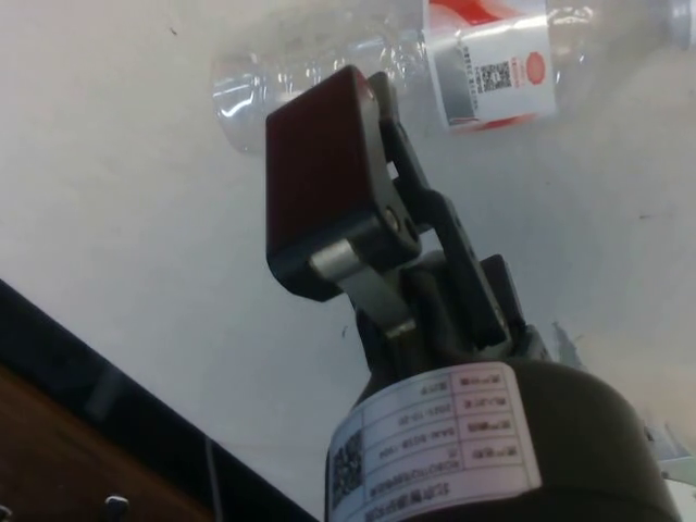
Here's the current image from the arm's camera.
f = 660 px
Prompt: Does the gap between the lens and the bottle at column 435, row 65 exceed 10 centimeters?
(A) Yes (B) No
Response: A

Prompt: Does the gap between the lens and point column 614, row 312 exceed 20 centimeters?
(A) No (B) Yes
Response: B

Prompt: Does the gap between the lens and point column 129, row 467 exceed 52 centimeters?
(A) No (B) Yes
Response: B

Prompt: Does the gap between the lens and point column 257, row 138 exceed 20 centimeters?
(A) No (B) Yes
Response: B

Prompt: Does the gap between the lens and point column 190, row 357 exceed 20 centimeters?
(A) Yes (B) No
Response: A

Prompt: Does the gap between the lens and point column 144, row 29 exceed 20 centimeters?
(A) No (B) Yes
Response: B

